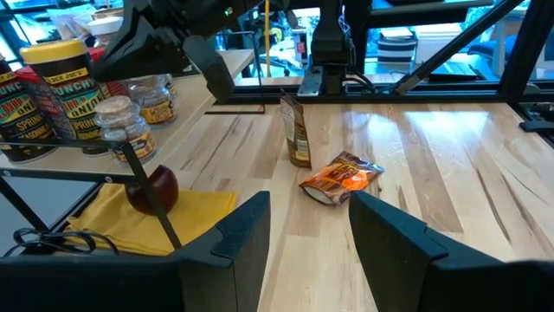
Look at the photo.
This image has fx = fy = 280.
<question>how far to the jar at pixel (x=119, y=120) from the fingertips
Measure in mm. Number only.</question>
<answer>220</answer>
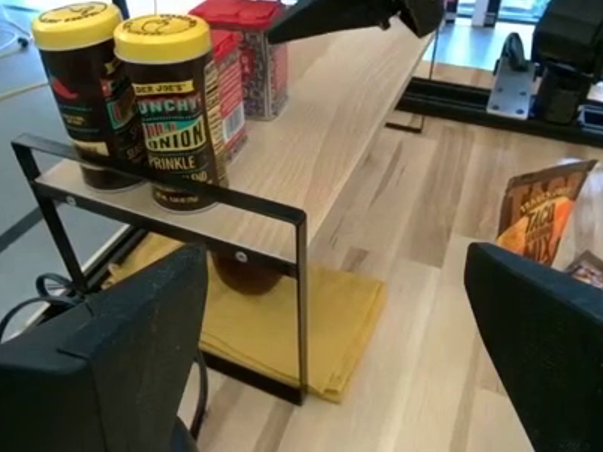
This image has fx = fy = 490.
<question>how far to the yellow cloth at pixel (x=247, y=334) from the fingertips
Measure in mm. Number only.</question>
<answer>303</answer>
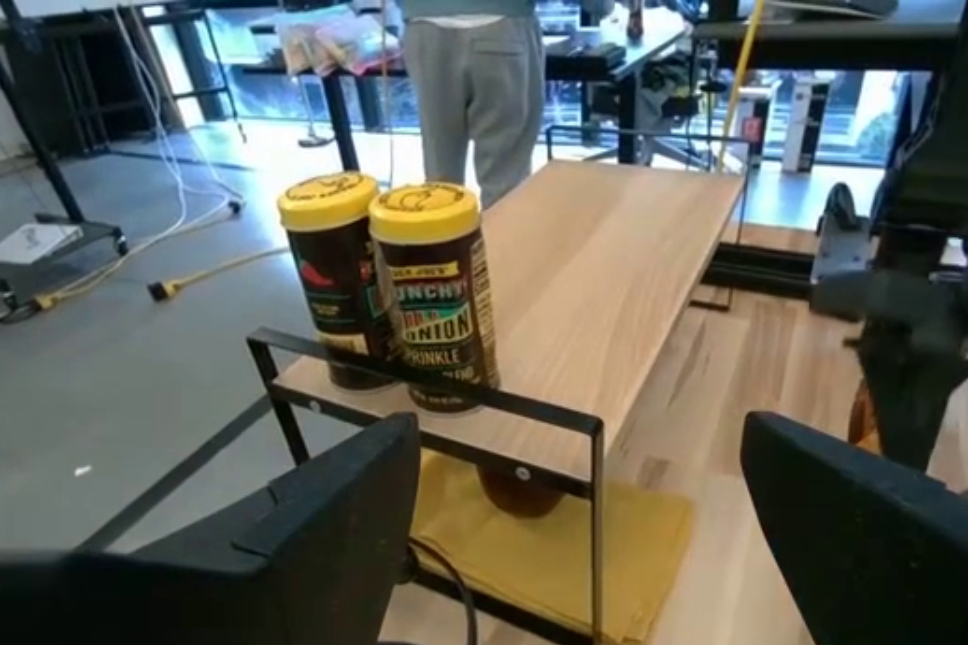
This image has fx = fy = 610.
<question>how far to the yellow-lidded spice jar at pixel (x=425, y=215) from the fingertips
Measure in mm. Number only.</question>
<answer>168</answer>
